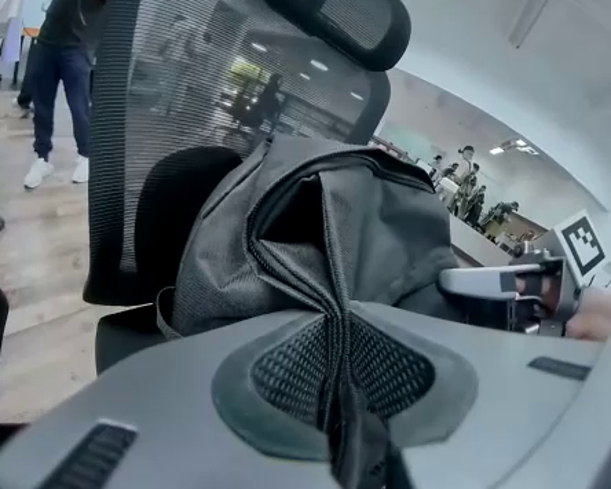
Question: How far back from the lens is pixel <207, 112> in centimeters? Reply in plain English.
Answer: Approximately 22.2 cm.

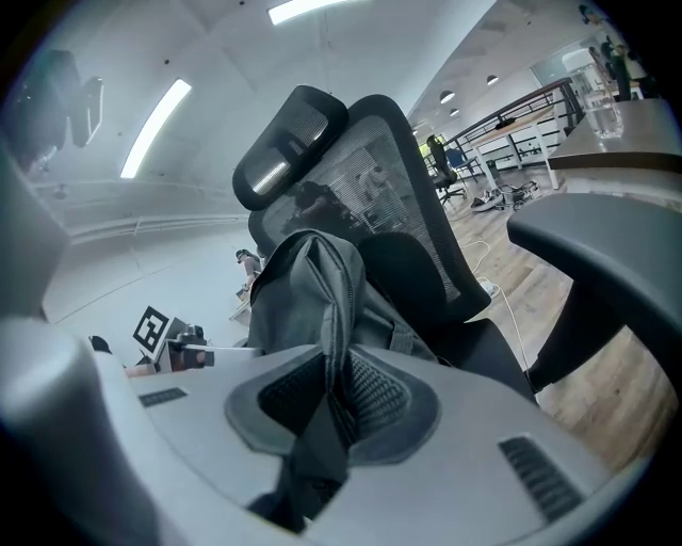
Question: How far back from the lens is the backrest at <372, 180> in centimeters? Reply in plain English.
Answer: Approximately 30.8 cm.

